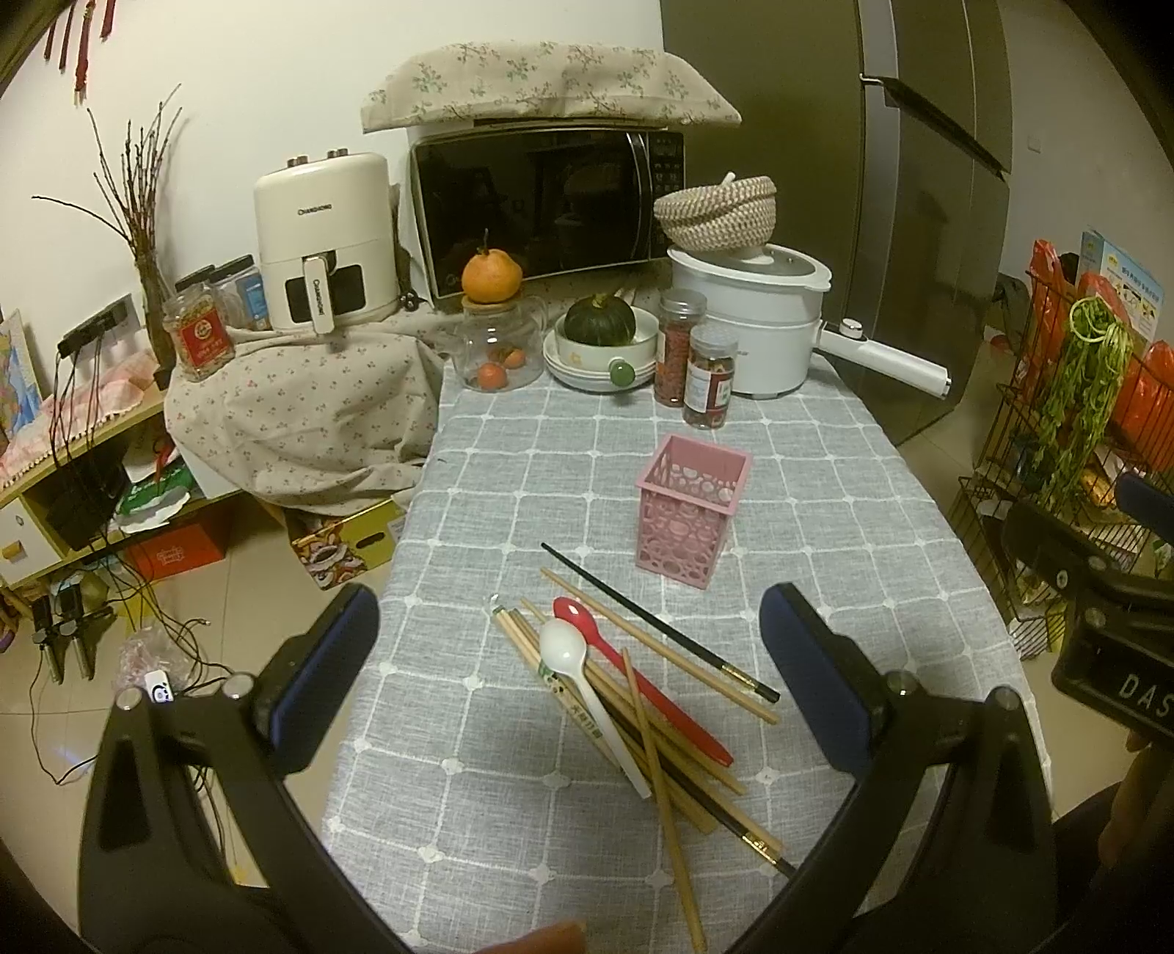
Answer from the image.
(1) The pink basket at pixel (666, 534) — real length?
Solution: 11.5 cm
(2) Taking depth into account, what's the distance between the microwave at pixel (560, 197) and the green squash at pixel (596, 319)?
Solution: 21.5 cm
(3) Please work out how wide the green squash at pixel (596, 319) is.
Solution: 9.7 cm
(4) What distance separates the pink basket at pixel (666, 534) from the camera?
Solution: 34.4 cm
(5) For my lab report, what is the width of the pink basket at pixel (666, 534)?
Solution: 6.9 cm
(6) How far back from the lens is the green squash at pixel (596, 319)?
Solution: 57.5 cm
